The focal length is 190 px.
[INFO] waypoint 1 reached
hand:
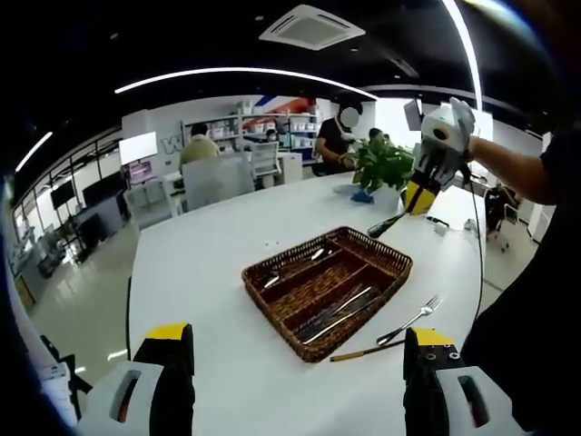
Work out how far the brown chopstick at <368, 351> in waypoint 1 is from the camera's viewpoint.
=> 287 mm.
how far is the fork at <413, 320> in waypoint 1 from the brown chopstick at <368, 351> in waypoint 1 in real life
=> 130 mm.
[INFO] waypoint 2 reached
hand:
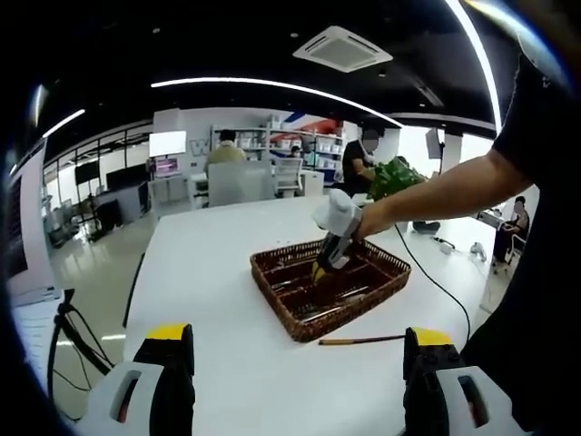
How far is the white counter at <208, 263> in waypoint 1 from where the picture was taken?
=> 525 mm.
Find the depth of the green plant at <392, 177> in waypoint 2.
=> 773 mm.
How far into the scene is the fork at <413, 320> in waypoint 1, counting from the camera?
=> 331 mm.
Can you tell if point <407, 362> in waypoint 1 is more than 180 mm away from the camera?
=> No.
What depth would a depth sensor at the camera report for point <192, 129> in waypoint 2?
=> 3535 mm.
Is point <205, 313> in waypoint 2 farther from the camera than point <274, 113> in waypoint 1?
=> No.
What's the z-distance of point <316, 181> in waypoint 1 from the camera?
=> 1294 mm.
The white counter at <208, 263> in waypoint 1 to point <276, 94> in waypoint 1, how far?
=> 4987 mm.
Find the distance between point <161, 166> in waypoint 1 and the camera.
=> 3365 mm.
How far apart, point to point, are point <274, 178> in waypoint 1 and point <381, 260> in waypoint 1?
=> 2912 mm.
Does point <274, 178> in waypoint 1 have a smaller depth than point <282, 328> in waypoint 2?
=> No.
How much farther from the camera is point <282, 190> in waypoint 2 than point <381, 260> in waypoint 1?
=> 2560 mm.
